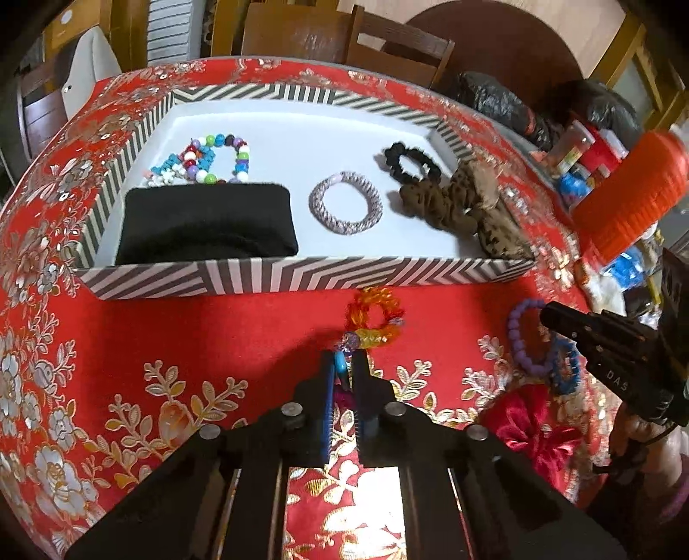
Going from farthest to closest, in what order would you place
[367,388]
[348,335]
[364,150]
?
[364,150], [348,335], [367,388]

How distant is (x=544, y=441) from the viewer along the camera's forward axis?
0.12 metres

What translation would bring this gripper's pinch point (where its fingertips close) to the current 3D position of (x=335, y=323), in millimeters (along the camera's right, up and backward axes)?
(-5, 15, -22)

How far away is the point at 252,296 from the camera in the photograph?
14.6 cm

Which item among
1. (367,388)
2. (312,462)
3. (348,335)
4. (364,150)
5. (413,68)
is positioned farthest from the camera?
(413,68)

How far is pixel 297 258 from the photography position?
119 millimetres

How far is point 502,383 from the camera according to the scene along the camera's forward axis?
165 millimetres

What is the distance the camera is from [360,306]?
16.1 cm

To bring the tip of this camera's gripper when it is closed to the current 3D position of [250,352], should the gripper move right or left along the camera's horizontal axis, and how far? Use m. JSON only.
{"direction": "left", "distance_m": 0.050}

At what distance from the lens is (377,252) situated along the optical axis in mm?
183

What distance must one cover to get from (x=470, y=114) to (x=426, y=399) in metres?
0.63

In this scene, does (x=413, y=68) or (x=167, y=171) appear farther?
(x=413, y=68)

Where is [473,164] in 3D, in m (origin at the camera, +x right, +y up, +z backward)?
(0.129, 0.124, -0.221)

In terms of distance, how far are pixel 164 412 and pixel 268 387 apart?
60 mm

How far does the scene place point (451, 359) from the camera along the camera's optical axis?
0.533ft

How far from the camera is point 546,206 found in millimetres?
358

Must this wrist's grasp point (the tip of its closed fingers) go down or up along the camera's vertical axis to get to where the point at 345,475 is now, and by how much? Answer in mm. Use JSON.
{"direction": "down", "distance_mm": 62}

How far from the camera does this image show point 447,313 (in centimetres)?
17.9

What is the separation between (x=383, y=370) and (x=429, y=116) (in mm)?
310

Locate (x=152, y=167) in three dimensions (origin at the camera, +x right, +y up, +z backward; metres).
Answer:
(-0.153, 0.097, -0.153)

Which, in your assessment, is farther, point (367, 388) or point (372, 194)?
point (372, 194)

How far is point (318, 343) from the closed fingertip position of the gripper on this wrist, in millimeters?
20

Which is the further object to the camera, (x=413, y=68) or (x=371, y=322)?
(x=413, y=68)

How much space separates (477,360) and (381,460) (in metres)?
0.13

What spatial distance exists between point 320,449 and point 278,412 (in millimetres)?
20

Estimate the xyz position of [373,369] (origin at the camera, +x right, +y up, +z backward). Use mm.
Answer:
(16, -46, -146)

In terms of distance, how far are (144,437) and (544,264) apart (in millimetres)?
405
